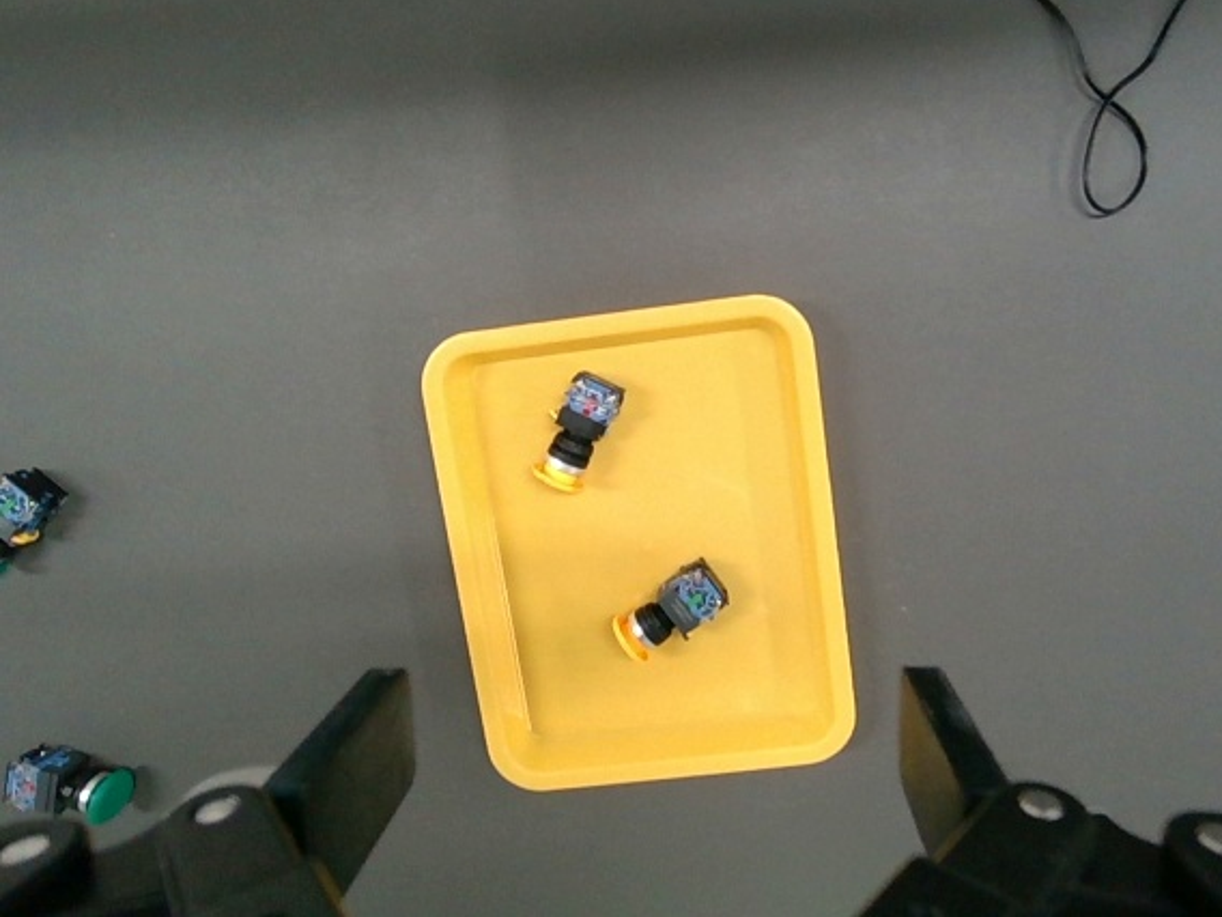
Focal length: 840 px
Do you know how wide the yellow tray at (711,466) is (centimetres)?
Approx. 26.3 cm.

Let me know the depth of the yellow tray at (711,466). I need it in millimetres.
Approx. 591 mm.

